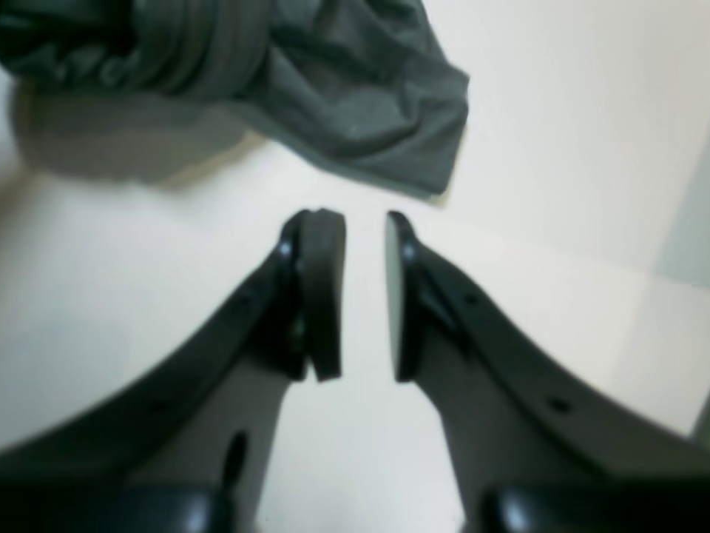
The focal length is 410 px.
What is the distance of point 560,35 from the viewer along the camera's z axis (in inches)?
12.84

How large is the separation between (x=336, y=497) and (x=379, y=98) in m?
0.253

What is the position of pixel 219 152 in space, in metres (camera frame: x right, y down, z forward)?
(-0.081, -0.068, 0.245)

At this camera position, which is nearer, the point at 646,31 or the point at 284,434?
the point at 284,434

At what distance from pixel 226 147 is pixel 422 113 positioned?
129 millimetres

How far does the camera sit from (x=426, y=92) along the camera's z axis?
0.272 metres

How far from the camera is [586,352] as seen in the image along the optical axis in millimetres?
300

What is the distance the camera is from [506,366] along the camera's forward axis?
0.065 meters

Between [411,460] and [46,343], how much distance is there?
0.714ft

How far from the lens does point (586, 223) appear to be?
31.3 cm

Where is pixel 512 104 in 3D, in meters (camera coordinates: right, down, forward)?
(0.120, -0.123, 0.306)

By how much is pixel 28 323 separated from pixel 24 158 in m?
0.087

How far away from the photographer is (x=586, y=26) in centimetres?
33.5

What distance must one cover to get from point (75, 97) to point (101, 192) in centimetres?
5.6

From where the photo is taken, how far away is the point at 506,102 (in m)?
0.305

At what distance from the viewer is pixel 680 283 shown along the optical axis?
0.333 m

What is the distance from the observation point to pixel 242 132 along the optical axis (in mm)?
250

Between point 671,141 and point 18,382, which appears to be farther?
point 671,141

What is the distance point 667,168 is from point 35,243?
0.462 metres

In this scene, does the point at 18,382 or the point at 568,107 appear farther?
the point at 568,107

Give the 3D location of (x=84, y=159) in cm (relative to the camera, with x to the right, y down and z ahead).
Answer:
(-14.9, -5.9, 22.5)
